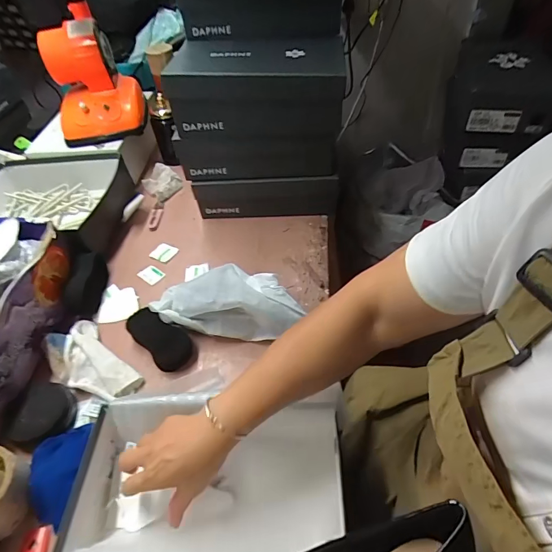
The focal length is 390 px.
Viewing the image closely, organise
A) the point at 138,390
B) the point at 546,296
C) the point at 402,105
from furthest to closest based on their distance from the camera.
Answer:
the point at 402,105 → the point at 138,390 → the point at 546,296

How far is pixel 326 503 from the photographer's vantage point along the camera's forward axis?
462mm

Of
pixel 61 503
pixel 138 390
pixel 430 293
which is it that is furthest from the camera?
pixel 138 390

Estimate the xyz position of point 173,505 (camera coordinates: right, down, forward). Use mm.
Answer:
(-112, 251, 425)

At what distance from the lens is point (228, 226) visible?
840mm

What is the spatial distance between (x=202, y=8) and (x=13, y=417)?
78.0cm

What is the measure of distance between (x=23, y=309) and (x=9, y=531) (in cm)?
29.0

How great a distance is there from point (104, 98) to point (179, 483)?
0.798 metres

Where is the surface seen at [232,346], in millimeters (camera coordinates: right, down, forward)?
(-71, 116, 635)

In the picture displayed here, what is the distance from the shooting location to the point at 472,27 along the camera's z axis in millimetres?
1008

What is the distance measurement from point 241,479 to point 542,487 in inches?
13.57

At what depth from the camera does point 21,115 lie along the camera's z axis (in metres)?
1.142

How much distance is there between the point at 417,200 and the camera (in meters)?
0.932

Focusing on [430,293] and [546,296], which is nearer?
[546,296]

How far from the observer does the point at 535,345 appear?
24.2 cm

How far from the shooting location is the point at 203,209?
823 mm

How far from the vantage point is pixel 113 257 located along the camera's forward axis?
77.6 cm

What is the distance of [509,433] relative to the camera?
0.255 metres

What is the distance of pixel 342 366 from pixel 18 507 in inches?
16.88

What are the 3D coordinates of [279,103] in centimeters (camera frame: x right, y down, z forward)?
(0.5, -28.5, 63.8)

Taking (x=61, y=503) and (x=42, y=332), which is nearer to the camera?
(x=61, y=503)

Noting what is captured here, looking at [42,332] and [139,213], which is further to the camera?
[139,213]

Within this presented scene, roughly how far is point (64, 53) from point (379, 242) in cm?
80.8
